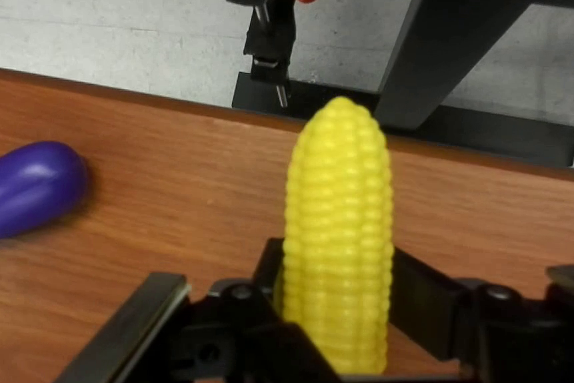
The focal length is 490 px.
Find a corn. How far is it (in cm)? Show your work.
Position in the image: (338, 236)
Edges: (284, 232), (392, 239)
Apparent span = sqrt((392 - 284)**2 + (239 - 232)**2) = 108 px
True span ~ 3.3 cm
Depth = focal length * true span / apparent span = 490 * 3.3 / 108 = 15.0 cm
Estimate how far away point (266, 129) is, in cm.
21.7
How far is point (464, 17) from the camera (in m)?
0.35
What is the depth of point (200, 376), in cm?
11.2
